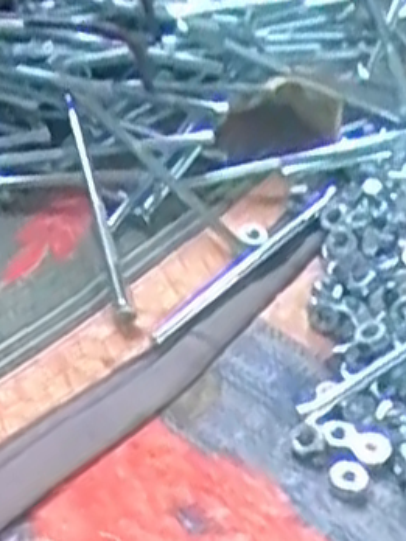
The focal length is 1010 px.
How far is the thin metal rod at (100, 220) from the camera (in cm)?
48.8
